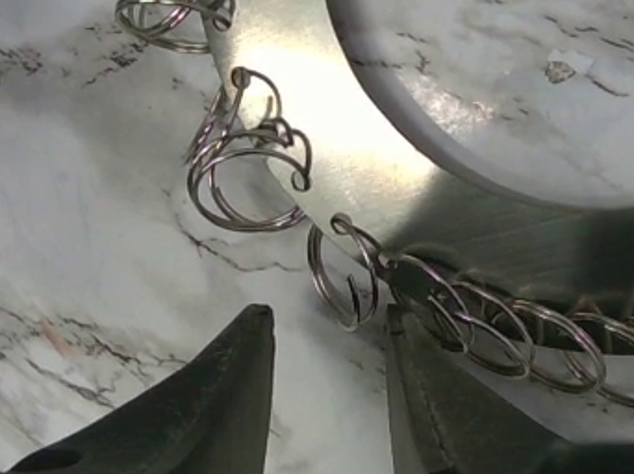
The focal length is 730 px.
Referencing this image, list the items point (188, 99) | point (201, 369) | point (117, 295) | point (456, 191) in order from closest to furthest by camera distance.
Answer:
point (201, 369) < point (456, 191) < point (188, 99) < point (117, 295)

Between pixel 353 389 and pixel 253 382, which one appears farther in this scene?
pixel 353 389

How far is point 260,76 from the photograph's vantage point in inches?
5.52

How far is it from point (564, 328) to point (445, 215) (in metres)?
0.03

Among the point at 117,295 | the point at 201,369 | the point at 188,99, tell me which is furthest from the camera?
the point at 117,295

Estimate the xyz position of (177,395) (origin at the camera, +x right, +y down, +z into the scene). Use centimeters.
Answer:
(-1.8, 2.1, 9.7)

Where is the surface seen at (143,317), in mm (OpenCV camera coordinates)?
(-45, 21, 192)

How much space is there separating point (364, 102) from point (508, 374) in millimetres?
60

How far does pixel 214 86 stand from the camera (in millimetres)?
154

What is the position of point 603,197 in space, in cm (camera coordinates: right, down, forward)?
(4.9, -0.7, 12.1)

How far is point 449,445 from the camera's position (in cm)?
7.7

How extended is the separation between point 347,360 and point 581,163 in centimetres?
6.9

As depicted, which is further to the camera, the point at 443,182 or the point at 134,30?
the point at 134,30

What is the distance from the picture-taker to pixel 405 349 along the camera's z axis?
0.376 ft

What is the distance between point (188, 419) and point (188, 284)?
0.303 feet

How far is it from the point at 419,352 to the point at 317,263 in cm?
4.9

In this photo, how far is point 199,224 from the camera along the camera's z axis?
17.0 cm

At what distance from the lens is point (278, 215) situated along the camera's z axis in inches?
6.21

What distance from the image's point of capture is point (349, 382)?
16.5cm

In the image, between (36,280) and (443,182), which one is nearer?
(443,182)

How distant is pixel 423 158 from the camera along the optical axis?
13.2 centimetres

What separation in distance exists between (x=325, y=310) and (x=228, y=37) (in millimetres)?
61

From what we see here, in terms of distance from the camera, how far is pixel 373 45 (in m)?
0.13
